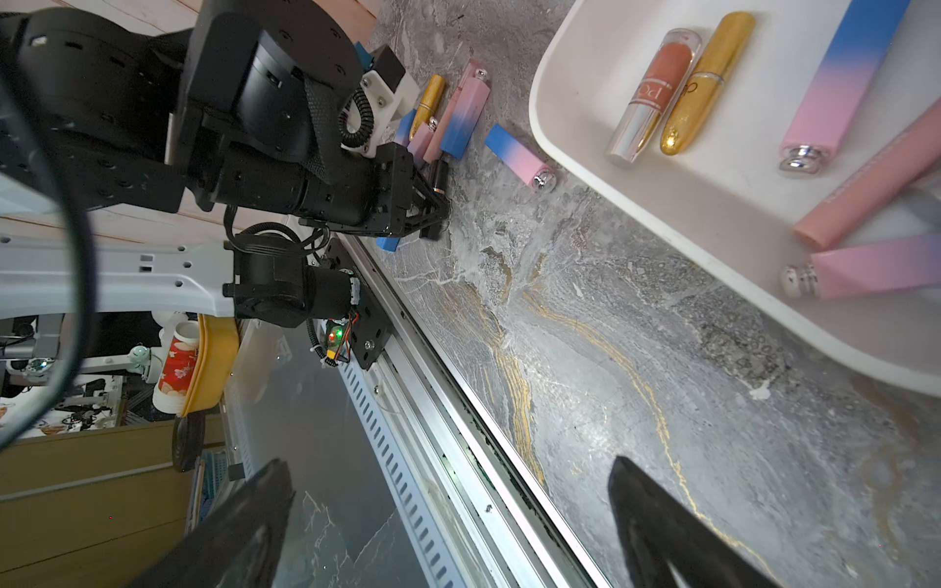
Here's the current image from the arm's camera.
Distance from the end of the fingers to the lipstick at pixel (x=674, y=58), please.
10.0 inches.
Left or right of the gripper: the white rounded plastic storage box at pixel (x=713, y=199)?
Right.
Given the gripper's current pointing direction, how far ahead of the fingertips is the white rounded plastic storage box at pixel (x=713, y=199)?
5.4 inches.
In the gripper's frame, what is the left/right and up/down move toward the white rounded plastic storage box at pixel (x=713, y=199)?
6.1 inches to the right, 1.8 inches up.
